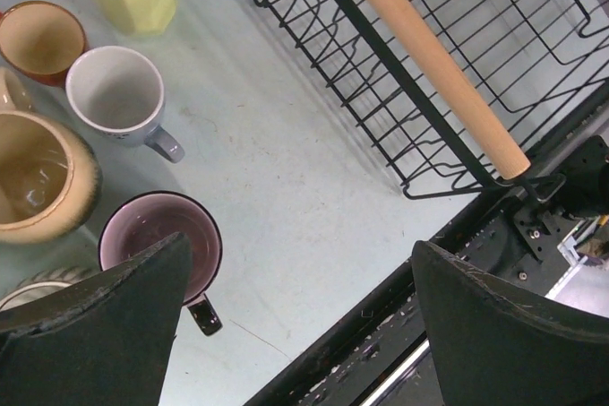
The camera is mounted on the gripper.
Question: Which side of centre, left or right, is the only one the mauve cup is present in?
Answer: Left.

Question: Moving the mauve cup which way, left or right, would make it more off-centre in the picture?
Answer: Left.

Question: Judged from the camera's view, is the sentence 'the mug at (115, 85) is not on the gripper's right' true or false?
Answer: True.

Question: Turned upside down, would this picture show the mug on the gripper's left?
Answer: No.

